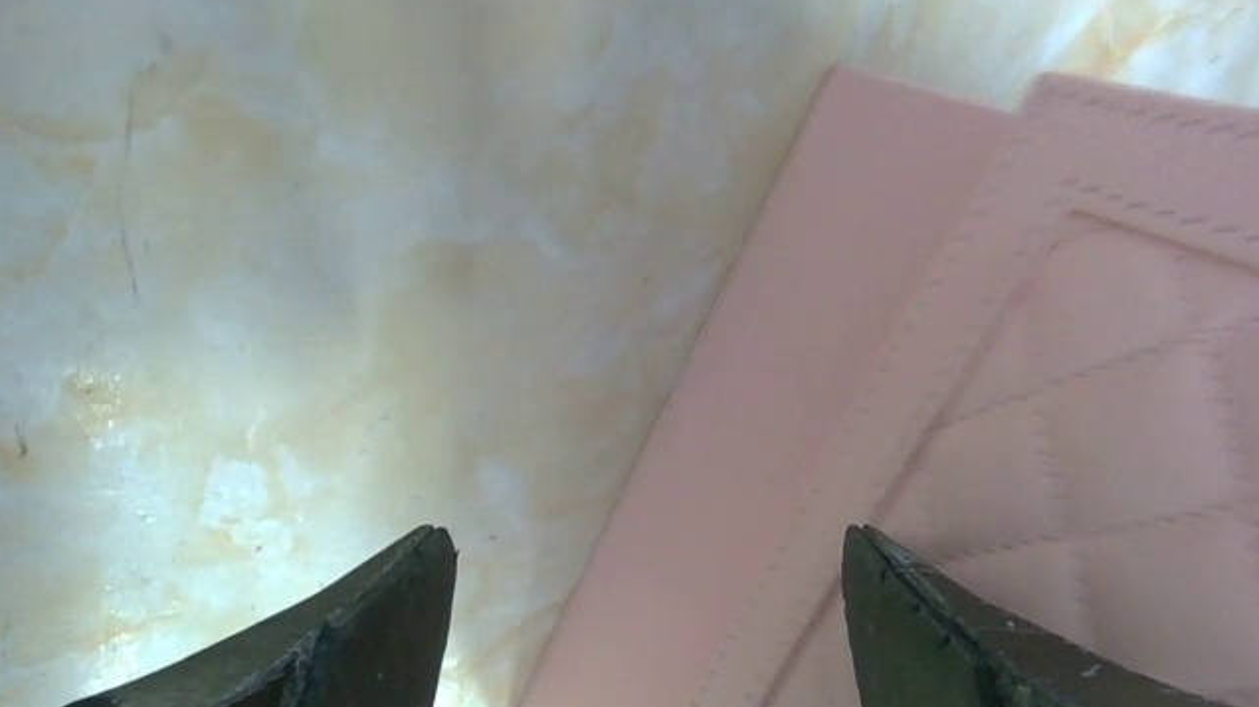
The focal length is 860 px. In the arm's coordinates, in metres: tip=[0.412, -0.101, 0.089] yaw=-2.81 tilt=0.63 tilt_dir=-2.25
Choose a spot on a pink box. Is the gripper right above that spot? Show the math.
Pink box: pixel (1178, 418)
Spot straight below the gripper: (475, 373)
Error right in the image ≈ 0.057 m
Error up in the image ≈ 0.033 m (as if seen from straight overhead; perspective puts the point's pixel below the landing spot)
Image right, in the arm's axes = (cos(yaw), sin(yaw)) = (cos(-2.81), sin(-2.81)) = (-0.946, -0.326)
Image up, in the arm's axes = (-sin(yaw), cos(yaw)) = (0.326, -0.946)
Move = error right × image right + error up × image up = 0.057 × (-0.946, -0.326) + 0.033 × (0.326, -0.946) = (-0.043, -0.050) m
Target = tip + move = (0.412, -0.101) + (-0.043, -0.050) = (0.369, -0.151) m
Length of the move = √((-0.043)² + (-0.050)²) = 0.066 m
Lined up (within 0.02 m)? 0.066 ≥ 0.02, so no
